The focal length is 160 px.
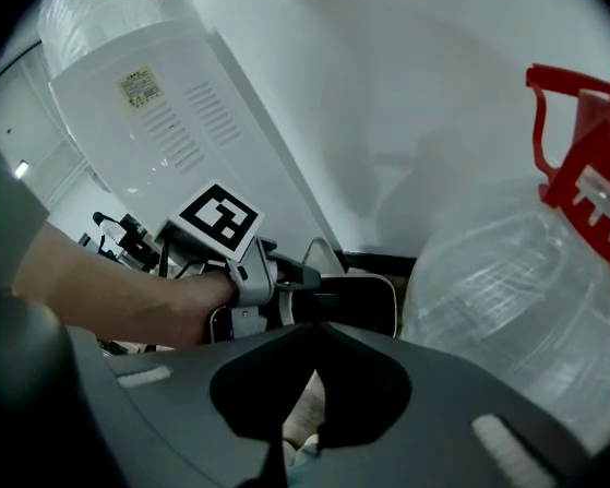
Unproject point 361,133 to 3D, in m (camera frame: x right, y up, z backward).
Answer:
(0.093, 0.189, -0.239)

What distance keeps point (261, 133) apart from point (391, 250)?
431mm

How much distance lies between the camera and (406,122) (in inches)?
7.35

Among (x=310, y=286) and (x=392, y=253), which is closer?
(x=310, y=286)

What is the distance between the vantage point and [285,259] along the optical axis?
0.183m

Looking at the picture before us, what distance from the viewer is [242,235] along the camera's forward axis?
0.141m

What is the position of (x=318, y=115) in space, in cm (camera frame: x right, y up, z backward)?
(1.9, 22.9, -24.9)

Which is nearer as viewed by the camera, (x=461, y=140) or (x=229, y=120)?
(x=461, y=140)

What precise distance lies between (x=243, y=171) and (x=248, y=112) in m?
0.117

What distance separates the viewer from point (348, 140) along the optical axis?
0.857ft

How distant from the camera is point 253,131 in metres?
0.278

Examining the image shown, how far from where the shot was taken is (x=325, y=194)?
15.67 inches

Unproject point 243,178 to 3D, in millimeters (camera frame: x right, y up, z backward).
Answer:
(-115, 121, -289)

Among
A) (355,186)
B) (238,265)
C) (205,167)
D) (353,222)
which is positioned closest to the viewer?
(238,265)

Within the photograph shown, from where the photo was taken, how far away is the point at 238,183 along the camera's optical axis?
28.4cm

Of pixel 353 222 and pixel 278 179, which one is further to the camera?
pixel 353 222

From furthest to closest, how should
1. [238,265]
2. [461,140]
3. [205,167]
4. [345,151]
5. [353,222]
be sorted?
1. [353,222]
2. [345,151]
3. [205,167]
4. [461,140]
5. [238,265]

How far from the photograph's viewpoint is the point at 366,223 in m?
0.401

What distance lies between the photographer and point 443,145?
6.99 inches

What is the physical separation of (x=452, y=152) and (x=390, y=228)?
0.222 meters

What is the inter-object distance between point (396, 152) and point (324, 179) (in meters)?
0.169

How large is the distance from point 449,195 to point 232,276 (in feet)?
1.153

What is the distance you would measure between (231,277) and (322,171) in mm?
300
